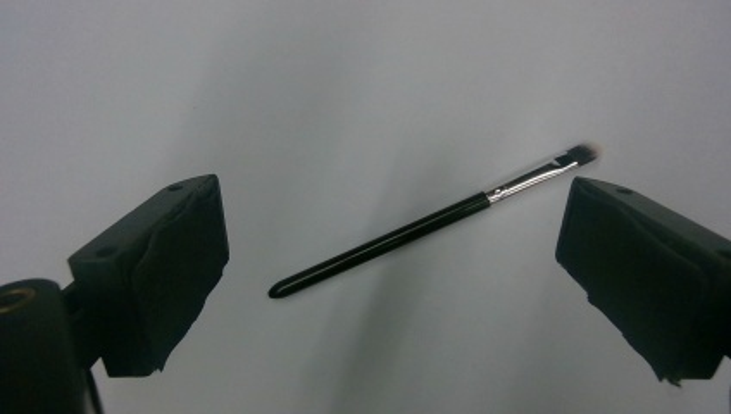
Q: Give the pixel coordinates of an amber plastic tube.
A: amber plastic tube not found
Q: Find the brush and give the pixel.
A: (431, 225)
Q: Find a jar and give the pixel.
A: not in the image
